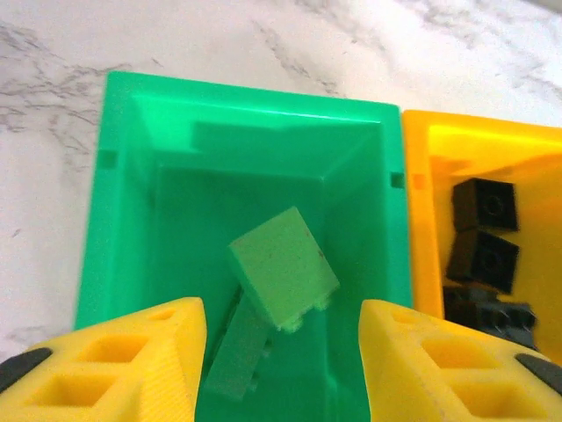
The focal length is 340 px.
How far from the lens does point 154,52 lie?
0.704 feet

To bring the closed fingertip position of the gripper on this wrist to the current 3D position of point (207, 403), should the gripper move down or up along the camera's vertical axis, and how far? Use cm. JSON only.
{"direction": "down", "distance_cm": 7.3}

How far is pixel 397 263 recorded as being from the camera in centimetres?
13.5

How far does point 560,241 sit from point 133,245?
219 mm

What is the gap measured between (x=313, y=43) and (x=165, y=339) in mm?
228

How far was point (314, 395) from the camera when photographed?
190 mm

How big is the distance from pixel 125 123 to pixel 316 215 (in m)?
0.125

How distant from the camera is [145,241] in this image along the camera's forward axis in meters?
0.173

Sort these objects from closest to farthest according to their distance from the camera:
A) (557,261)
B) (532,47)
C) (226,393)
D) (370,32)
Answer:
1. (226,393)
2. (557,261)
3. (370,32)
4. (532,47)

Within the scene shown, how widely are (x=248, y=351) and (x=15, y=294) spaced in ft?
0.404

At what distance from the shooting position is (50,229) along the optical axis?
0.182 m

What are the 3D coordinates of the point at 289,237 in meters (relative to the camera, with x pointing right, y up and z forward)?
(0.004, -0.012, 0.141)

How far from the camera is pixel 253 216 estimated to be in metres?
0.206

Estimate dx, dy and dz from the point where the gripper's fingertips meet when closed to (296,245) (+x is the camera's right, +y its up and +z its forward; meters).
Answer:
(0.006, 0.015, 0.045)

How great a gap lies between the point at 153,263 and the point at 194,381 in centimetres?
11.4

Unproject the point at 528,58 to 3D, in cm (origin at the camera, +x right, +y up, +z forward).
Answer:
(20.4, 12.4, 28.0)

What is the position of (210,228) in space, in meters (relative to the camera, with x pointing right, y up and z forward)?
(-0.040, -0.011, 0.199)

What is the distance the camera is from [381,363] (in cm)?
7.7

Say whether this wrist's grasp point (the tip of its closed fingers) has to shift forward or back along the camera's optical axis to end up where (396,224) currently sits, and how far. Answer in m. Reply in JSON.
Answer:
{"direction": "forward", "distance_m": 0.043}

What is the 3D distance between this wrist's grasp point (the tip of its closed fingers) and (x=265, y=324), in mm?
73

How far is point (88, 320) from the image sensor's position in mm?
110

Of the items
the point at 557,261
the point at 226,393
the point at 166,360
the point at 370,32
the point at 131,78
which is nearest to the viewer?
the point at 166,360

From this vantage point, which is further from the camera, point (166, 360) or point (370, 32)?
point (370, 32)

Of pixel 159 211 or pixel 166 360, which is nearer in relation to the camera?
pixel 166 360

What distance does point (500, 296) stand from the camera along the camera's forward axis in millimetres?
211

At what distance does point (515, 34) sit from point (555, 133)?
0.169m

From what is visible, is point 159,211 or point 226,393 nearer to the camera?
point 226,393
